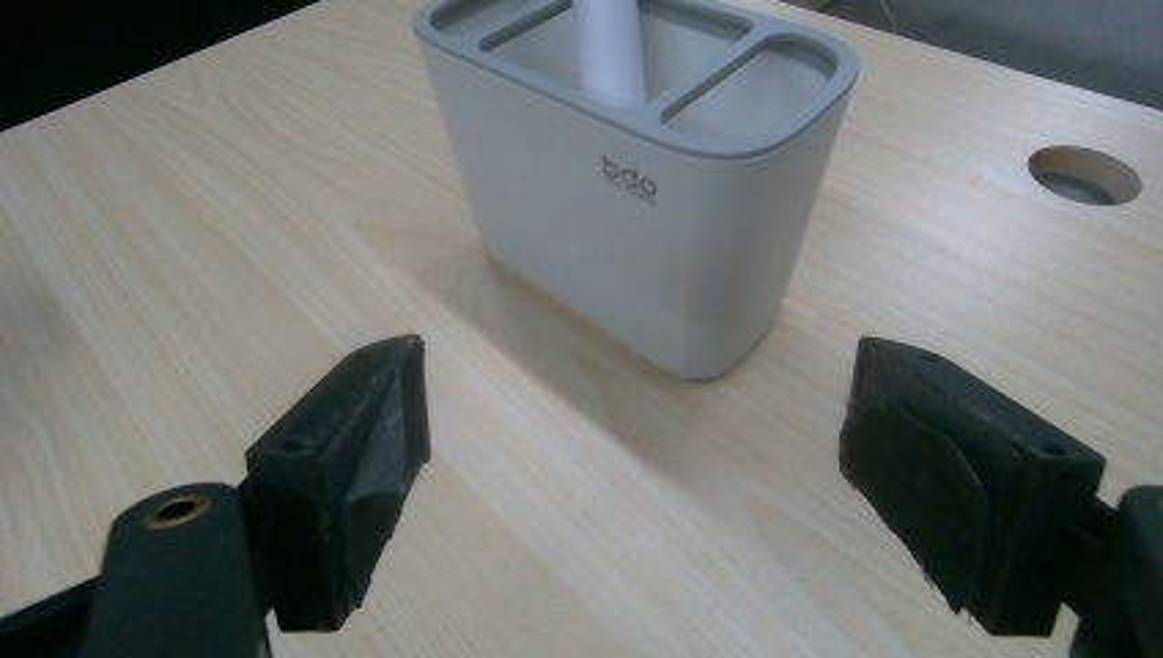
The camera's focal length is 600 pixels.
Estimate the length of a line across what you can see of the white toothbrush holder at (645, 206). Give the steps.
True size: about 14.2 cm
Edges: (436, 100), (809, 223)
Size in pixels = sqrt((809 - 436)^2 + (223 - 100)^2) = 393 px
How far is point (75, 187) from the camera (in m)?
0.361
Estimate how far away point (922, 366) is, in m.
0.084
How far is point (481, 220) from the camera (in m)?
0.273
